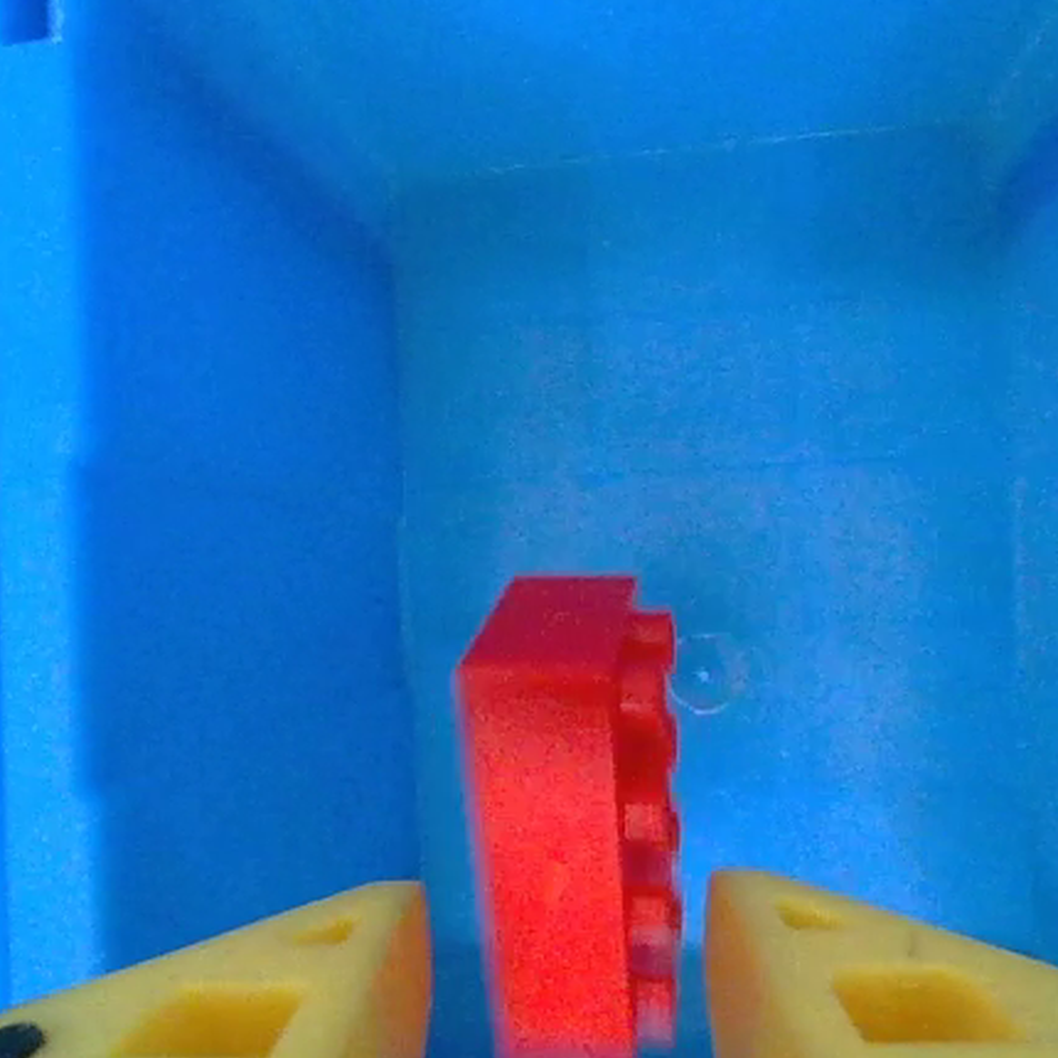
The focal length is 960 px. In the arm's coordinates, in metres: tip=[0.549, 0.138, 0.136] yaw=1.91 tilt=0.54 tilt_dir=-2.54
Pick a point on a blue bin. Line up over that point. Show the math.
Blue bin: pixel (234, 316)
Where the gripper would land: (604, 845)
Gap right in the picture ≈ -0.052 m
Gap up in the picture ≈ 0.075 m
Picture right, in the arm's axes = (cos(yaw), sin(yaw)) = (cos(1.91), sin(1.91)) = (-0.333, 0.943)
Picture up, in the arm's axes = (-sin(yaw), cos(yaw)) = (-0.943, -0.333)
Move = gap right * picture right + gap up * picture up = -0.052 * (-0.333, 0.943) + 0.075 * (-0.943, -0.333) = (-0.053, -0.074) m
Target = tip + move = (0.549, 0.138) + (-0.053, -0.074) = (0.496, 0.064) m
Distance to move = sqrt((-0.053)^2 + (-0.074)^2) = 0.091 m
Lined up before the move (within 0.02 m)? 0.091 >= 0.02, so no
